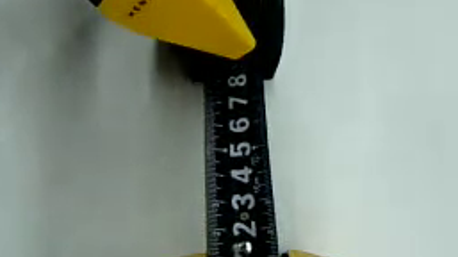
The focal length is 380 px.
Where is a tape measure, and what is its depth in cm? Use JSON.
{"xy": [237, 172], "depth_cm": 12.6}
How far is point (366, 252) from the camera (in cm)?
12.3
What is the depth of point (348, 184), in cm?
13.7
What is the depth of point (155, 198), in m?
0.14
